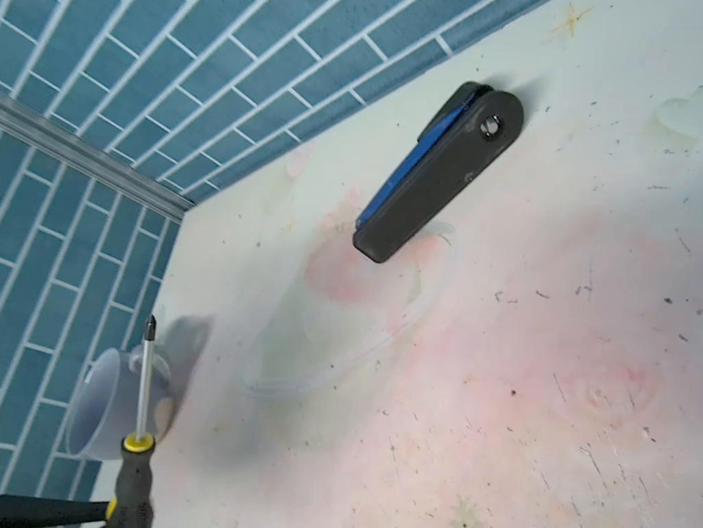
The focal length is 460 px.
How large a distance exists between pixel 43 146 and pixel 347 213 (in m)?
0.516

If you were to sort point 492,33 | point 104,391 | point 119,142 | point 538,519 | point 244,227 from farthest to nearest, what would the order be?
point 119,142 → point 244,227 → point 104,391 → point 492,33 → point 538,519

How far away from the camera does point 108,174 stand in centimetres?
76.9

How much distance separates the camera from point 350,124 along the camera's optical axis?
21.26 inches

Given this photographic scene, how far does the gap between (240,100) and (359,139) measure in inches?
7.52

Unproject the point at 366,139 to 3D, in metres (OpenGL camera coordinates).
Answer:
(0.019, 0.123, -0.506)

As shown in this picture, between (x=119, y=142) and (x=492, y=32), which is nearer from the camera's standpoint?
(x=492, y=32)

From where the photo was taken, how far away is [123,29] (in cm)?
55.3

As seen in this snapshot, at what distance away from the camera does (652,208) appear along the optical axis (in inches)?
9.93

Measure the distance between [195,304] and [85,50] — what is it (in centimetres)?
30.9

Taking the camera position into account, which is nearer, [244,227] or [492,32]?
[492,32]

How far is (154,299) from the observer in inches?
31.08

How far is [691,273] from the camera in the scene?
22.4cm

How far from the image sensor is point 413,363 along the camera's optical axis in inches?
13.03

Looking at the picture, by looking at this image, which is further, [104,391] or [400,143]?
[104,391]

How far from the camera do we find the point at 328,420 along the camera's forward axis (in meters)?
0.370

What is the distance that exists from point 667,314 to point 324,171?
38.8 cm

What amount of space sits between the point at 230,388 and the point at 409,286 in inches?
9.62

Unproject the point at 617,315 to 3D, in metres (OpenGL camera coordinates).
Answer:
(0.148, -0.027, -0.241)

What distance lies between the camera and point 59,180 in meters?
0.736

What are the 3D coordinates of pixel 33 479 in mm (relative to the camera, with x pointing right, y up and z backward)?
(-420, -270, -636)

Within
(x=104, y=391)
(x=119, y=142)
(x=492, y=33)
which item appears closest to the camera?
(x=492, y=33)

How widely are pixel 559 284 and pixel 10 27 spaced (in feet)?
2.156
